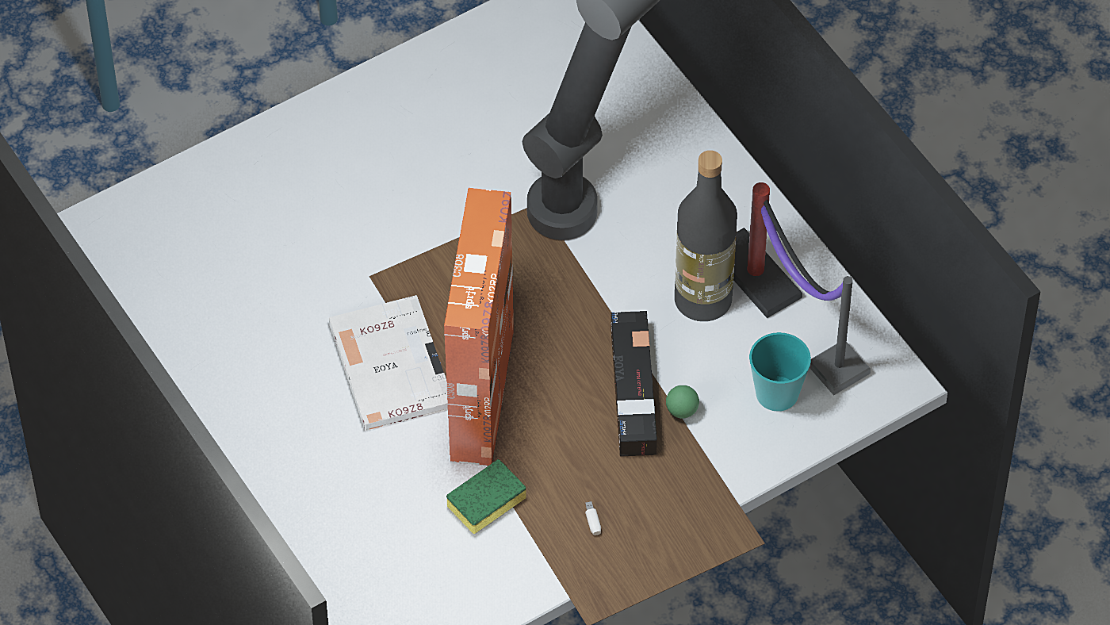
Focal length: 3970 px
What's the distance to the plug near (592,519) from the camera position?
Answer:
4.98 metres
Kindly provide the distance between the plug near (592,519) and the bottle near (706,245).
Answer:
0.38 metres
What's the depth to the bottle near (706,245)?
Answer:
5.03 metres
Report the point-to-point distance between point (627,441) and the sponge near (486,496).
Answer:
0.19 metres
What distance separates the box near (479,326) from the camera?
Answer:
4.79 metres
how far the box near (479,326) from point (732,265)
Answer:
0.46 metres
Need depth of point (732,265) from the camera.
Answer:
5.11 metres
